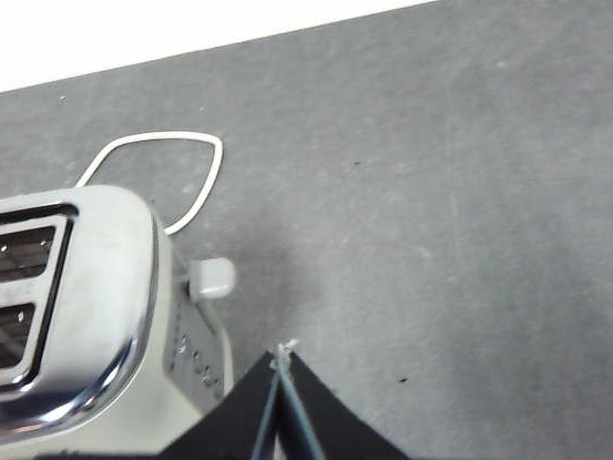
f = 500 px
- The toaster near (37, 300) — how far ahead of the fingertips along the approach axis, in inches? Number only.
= 4.5
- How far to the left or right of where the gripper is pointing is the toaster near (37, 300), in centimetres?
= 12.6 to the left
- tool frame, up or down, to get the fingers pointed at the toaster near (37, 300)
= down
